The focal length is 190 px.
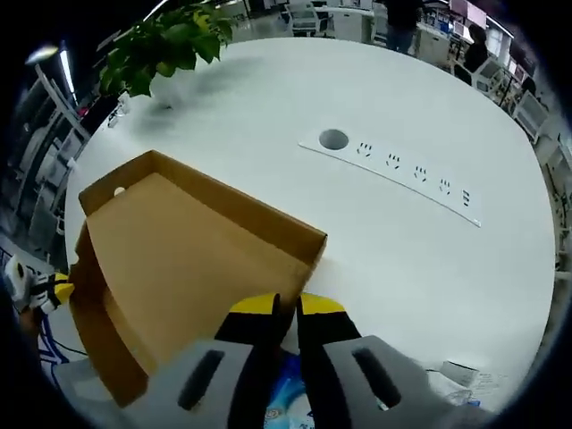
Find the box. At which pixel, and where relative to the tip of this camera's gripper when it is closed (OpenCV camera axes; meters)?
(179, 259), offset (-0.120, -0.006, 0.037)

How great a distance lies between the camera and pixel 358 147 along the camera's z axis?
0.232 meters

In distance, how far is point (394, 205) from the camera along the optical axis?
191 millimetres

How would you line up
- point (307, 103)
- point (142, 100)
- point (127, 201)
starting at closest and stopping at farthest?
point (127, 201) < point (307, 103) < point (142, 100)

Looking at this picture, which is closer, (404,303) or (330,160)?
(404,303)

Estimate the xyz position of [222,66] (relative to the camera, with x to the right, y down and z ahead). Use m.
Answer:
(-0.218, -0.495, 0.476)

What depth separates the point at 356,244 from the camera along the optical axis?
182 millimetres

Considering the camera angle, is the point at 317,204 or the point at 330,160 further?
the point at 330,160

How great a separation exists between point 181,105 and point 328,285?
21.03 inches

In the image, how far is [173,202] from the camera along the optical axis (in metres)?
0.213

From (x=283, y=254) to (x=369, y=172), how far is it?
0.143 m

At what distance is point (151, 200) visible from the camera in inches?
8.46

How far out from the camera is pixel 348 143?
23.7 cm

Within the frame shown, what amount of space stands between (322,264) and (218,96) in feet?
1.367

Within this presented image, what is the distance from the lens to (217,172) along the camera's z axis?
0.833 ft

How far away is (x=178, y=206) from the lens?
0.210m

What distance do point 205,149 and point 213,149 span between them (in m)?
0.018

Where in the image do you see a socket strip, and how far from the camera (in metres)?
(402, 170), 0.207 metres

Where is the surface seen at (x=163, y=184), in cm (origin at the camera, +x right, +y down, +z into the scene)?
(-18.3, -4.0, 23.4)

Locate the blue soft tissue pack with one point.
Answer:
(284, 404)
